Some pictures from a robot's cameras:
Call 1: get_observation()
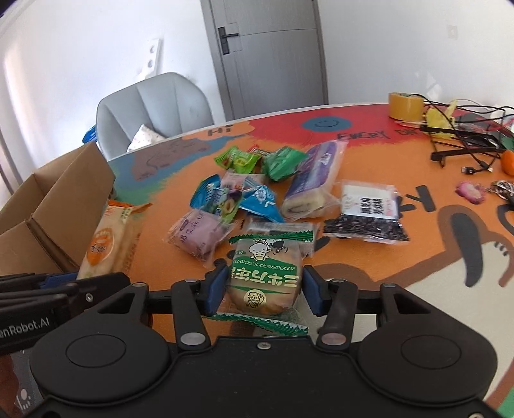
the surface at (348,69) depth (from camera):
1.308 metres
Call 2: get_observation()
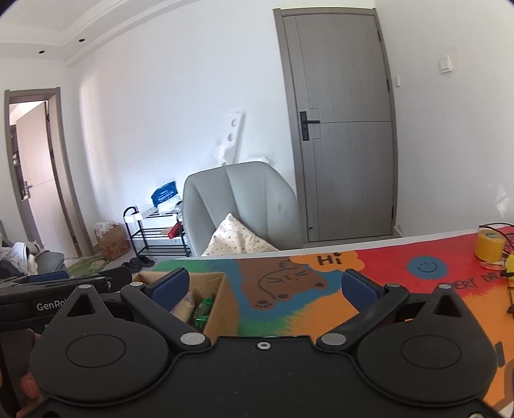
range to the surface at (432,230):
1.240 metres
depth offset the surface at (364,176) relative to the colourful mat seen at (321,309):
1.467 metres
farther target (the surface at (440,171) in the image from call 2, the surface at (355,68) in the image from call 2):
the surface at (355,68) in the image from call 2
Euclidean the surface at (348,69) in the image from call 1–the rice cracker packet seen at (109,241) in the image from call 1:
1.645 metres
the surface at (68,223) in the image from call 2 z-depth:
2.096 metres
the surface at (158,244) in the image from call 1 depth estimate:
0.233 metres
